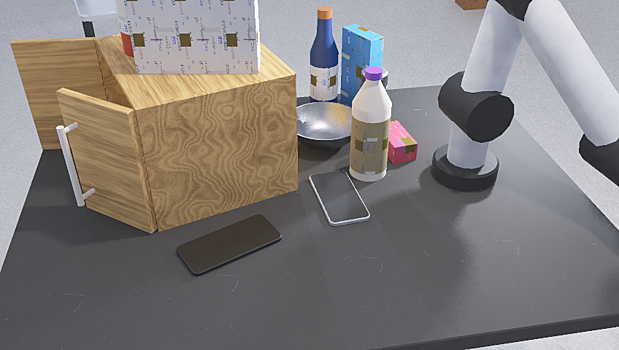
closer one? point (89, 32) / point (406, 89)
Answer: point (406, 89)
closer one? the box at (357, 58) / the phone at (228, 244)
Answer: the phone
closer one? point (331, 337) / point (325, 211)
Answer: point (331, 337)
Point (341, 224) further away than point (217, 319)?
Answer: yes
So how far away from us is point (138, 268) in this picture?
Answer: 92.4 cm
Calculate the distance from the box at (357, 58) to point (325, 211).
Answer: 38.2 cm
